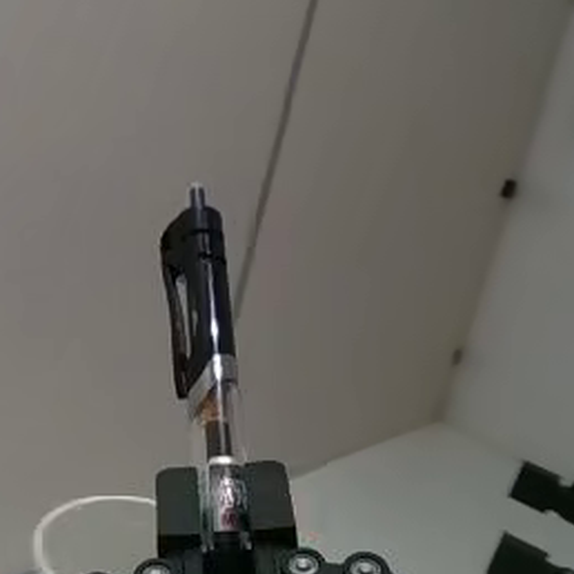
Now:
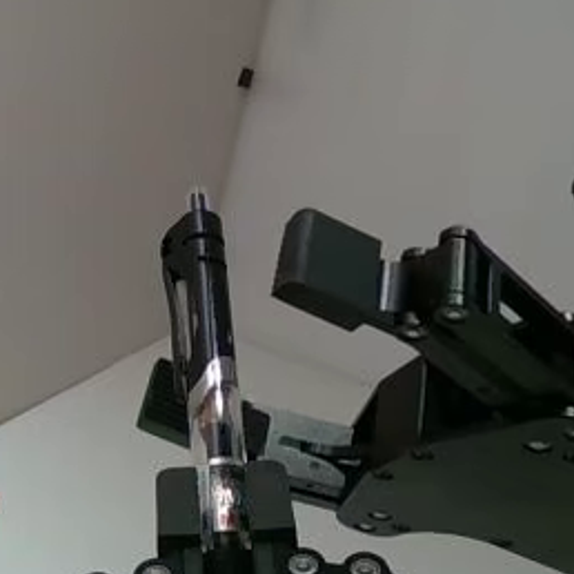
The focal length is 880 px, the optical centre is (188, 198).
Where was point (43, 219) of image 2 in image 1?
[314, 305]
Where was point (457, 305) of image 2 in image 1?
moved
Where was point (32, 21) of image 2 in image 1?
[323, 129]
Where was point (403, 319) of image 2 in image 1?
moved
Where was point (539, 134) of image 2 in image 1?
out of view
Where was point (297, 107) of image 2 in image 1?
[559, 221]
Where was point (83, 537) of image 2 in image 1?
out of view
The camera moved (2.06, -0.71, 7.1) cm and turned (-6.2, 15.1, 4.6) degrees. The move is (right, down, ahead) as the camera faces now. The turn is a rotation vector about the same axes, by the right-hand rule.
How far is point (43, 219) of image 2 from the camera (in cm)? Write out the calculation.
Same point in image 1: (314, 305)
Lens distortion: small
Without the rotation = (314, 305) rotated by (6.2, -15.1, -4.6) degrees = (85, 208)
Shift in x = 85 - 43 = 42 px
Pixels from centre = 85 - 188 = -103 px
Depth = (focal length · move right - pixels from centre · move ahead) / shift = (880 · 2.06 - (-103) · 7.1) / 42 = (1812.8 - (-731.3)) / 42 = 2544.1 / 42 = 60.6 cm
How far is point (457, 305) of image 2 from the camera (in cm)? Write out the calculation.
Same point in image 1: it moved, so can't triangulate
Estimated depth ≈ 16.0 cm
